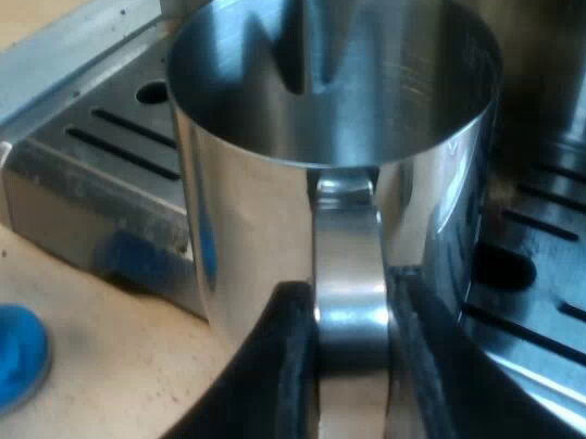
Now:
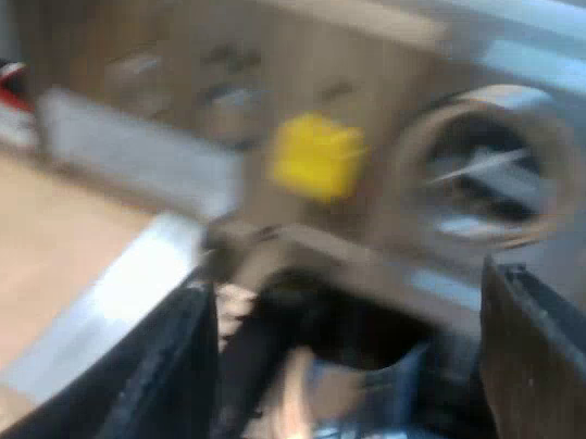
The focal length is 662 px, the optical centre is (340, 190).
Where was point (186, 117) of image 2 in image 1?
out of view
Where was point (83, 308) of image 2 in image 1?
[52, 38]
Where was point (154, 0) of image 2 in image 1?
out of view
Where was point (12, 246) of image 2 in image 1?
[27, 20]
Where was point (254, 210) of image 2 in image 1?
out of view
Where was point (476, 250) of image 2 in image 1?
out of view
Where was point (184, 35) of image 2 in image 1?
out of view
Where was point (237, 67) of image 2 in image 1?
out of view
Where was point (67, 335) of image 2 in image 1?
[29, 59]
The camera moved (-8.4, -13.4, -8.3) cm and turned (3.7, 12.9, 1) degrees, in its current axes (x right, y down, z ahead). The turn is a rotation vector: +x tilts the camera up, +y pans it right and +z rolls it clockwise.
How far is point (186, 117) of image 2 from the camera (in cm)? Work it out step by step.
Match in image 1: out of view, so can't triangulate
Estimated depth ≈ 19.7 cm
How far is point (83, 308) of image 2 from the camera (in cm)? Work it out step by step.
Match in image 1: (52, 38)
Lens distortion: small
Corrected for the turn = (52, 38) rotated by (-3.7, -12.9, -1) degrees = (-145, 72)
Parallax in y = 72 - 308 = -236 px
Pixels from centre = 72 - 190 = -118 px
Depth = (focal length × move down - pixels from centre × move ahead) / parallax = (662 × (-13.4) - (-118) × (-8.3)) / (-236) = (-8870.8 - 979.4) / (-236) = -9850.2 / (-236) = 41.7 cm
